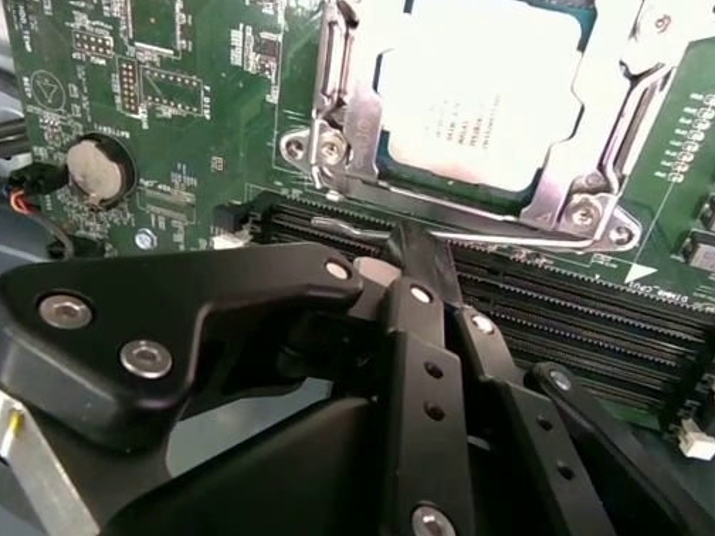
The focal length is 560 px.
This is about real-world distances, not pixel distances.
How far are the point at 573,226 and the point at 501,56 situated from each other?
0.159 ft

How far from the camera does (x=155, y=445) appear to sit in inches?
2.91

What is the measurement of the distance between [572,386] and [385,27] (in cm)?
9.5

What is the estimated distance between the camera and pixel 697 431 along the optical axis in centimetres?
15.7

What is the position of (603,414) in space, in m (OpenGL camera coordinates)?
(0.051, -0.030, -0.113)

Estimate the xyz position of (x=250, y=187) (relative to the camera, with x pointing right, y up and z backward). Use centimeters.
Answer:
(-3.4, 2.5, -17.9)

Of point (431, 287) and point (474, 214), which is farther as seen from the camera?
point (474, 214)

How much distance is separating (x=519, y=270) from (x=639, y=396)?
0.057m

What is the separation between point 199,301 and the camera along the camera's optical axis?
8.8cm

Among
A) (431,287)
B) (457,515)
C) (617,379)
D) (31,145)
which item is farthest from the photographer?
(31,145)

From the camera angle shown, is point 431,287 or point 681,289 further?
point 681,289

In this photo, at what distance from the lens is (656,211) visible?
0.478 ft

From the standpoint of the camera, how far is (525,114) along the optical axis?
0.137 metres

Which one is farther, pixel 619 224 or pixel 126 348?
pixel 619 224

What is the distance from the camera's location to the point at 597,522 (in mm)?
77

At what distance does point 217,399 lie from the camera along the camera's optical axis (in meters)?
0.104

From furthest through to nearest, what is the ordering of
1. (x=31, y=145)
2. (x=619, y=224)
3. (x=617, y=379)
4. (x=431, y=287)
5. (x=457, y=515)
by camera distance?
(x=31, y=145)
(x=617, y=379)
(x=619, y=224)
(x=431, y=287)
(x=457, y=515)

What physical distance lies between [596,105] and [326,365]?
8.8 cm

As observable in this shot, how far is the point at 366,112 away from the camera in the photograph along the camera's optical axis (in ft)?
0.490

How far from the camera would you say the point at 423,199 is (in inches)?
6.19

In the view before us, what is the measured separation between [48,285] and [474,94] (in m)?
0.103

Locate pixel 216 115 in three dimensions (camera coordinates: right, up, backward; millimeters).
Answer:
(-42, 45, -171)

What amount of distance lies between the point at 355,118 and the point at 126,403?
4.08 inches
